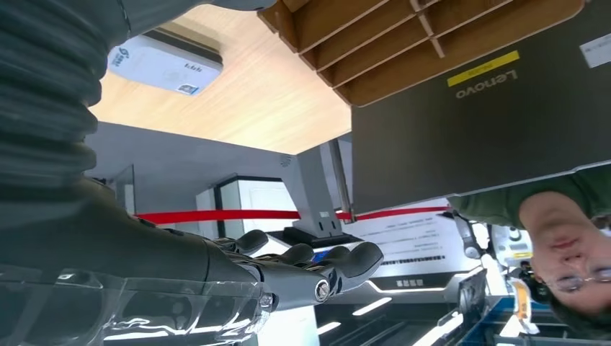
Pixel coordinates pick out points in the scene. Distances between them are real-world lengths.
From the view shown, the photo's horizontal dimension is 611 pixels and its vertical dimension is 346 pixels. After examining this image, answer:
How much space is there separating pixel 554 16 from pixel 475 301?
5.031 metres

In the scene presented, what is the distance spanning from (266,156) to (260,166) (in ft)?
1.183

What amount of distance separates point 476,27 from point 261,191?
11.805 ft

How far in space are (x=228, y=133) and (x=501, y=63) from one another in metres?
0.524

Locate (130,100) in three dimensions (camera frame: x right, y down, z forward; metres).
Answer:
(-0.283, -0.124, 0.502)

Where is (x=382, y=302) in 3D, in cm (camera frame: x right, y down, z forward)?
(162.4, 259.3, 638.0)

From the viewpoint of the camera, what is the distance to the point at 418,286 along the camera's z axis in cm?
641.4

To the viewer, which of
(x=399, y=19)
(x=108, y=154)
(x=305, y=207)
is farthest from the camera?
(x=108, y=154)

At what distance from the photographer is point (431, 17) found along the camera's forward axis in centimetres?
25.3

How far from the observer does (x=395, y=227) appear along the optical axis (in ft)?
22.284

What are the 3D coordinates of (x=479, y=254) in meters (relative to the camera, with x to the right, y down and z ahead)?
(1.151, 0.513, 2.023)

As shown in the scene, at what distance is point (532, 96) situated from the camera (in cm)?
31.5

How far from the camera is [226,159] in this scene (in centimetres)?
312.7

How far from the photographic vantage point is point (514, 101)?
1.064 feet

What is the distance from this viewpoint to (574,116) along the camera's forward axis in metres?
0.288

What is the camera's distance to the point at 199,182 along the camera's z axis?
12.186 feet

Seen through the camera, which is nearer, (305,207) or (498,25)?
(498,25)

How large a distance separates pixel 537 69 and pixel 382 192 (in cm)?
20.7

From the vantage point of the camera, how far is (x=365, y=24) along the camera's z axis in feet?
0.879

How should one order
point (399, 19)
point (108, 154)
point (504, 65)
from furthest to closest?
point (108, 154) → point (504, 65) → point (399, 19)

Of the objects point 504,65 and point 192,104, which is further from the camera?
point 192,104

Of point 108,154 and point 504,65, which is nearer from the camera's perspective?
point 504,65

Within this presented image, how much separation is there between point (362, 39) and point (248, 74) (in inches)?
10.25
